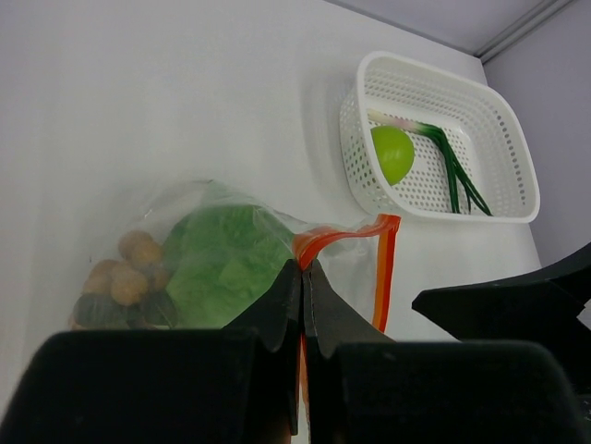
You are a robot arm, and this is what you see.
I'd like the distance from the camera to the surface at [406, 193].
551 mm.

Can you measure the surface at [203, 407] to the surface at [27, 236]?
364 mm.

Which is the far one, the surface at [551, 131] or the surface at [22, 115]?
The surface at [551, 131].

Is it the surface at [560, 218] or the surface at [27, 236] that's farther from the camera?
The surface at [560, 218].

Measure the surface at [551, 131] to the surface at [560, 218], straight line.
174 mm.

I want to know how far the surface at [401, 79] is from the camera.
544 mm.

